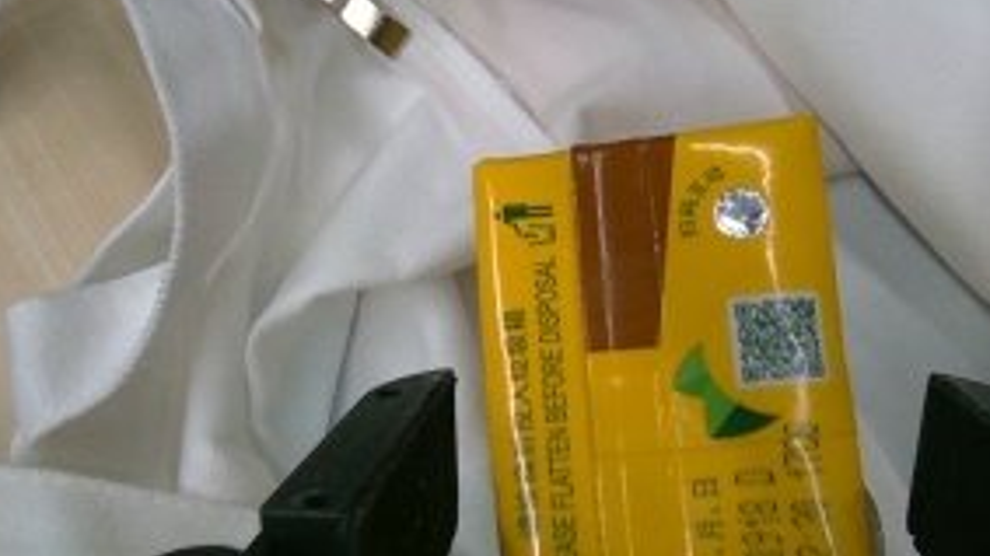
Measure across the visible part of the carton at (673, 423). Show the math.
Real size: about 3.9 cm
Edges: (490, 441), (852, 407)
Size in pixels = sqrt((852 - 490)^2 + (441 - 407)^2) = 364 px
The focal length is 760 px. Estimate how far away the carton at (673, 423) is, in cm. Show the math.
Distance from the camera = focal length * real size / size in pixels = 760 * 3.9 / 364 = 8.1 cm
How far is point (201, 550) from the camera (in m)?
0.067
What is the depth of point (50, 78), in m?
0.203
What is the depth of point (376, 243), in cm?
16.0
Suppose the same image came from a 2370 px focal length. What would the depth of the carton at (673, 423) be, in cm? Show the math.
Distance from the camera = focal length * real size / size in pixels = 2370 * 3.9 / 364 = 25.4 cm
